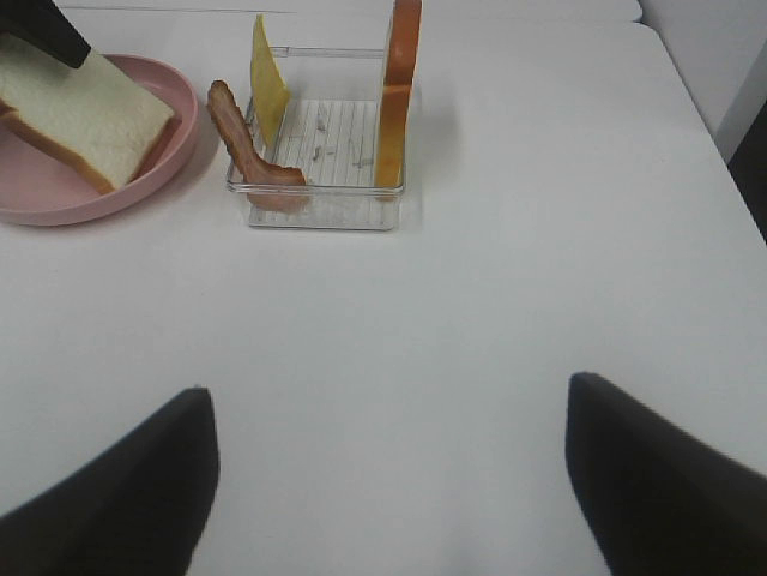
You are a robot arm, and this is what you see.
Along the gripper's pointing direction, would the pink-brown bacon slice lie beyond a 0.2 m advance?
Yes.

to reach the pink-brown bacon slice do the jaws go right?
No.

